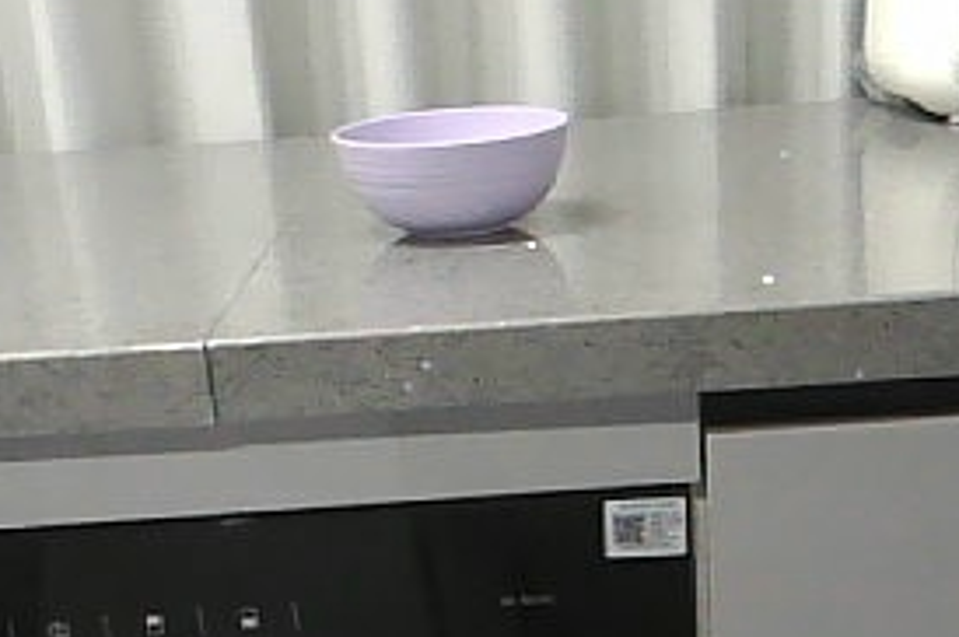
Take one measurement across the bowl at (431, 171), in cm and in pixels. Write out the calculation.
Actual size ≈ 11.6 cm
Opposite edges: (344, 171), (558, 171)
Size in the image = 558 - 344 = 214 px
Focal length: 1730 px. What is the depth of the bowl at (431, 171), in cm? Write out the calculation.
Depth = focal length * actual size / size in the image = 1730 * 11.6 / 214 = 93.8 cm
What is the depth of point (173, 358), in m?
0.784
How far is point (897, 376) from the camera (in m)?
0.790
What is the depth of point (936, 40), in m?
1.171
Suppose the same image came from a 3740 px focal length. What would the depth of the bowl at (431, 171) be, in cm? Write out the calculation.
Depth = focal length * actual size / size in the image = 3740 * 11.6 / 214 = 202.7 cm
